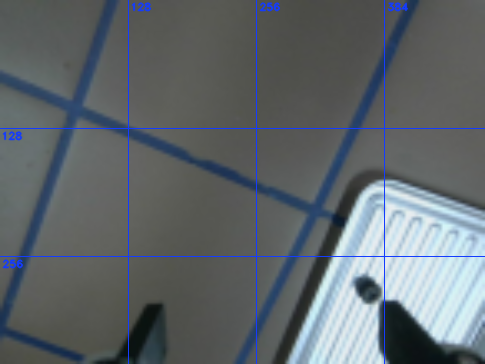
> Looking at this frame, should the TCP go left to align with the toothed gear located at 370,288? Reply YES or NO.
NO.
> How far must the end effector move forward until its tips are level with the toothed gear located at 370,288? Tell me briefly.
7.1 inches more.
